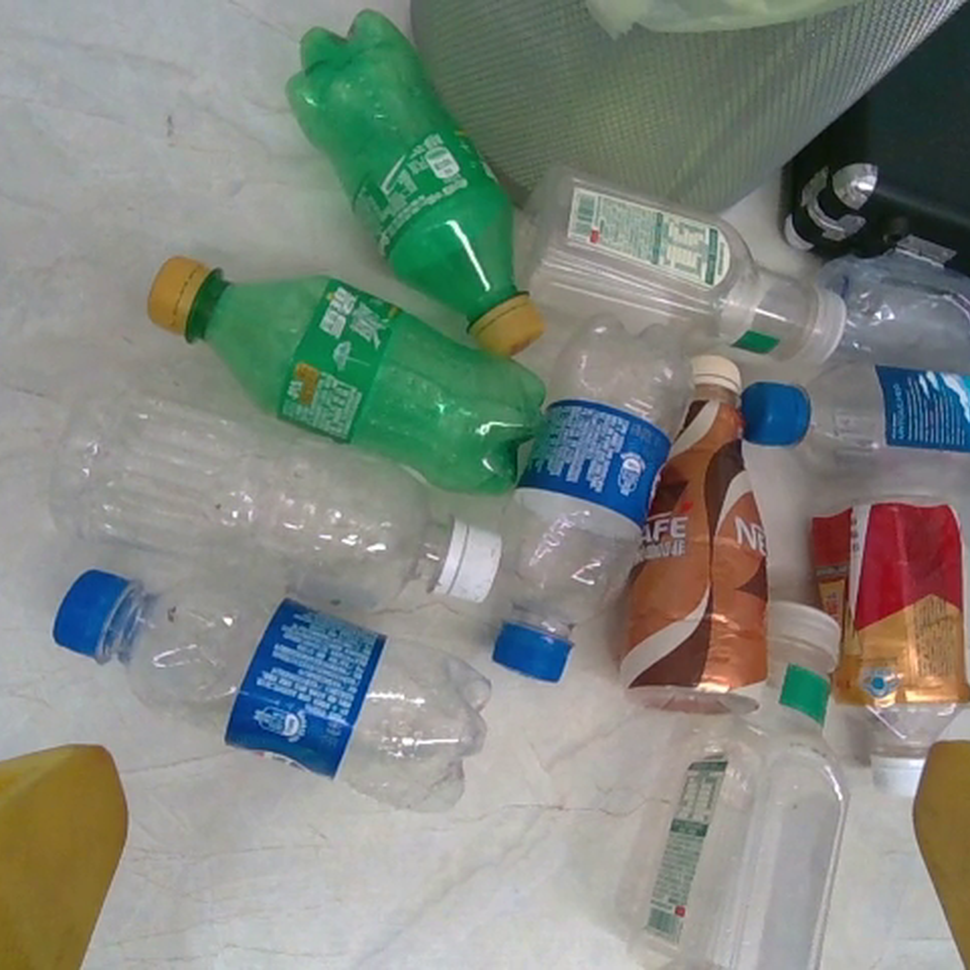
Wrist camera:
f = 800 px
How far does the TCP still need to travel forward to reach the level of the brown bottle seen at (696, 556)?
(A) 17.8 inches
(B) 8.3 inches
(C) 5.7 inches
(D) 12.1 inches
B
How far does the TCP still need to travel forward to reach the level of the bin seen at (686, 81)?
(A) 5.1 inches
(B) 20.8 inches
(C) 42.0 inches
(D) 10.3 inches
D
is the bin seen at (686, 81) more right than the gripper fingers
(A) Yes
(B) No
A
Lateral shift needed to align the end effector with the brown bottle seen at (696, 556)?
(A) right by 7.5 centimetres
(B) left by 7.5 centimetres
A
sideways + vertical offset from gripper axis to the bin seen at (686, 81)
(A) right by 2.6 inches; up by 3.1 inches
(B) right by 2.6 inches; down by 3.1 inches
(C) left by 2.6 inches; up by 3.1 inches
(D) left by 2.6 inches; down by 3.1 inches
A
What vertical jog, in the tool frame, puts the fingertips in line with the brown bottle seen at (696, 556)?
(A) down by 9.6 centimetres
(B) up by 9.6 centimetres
A
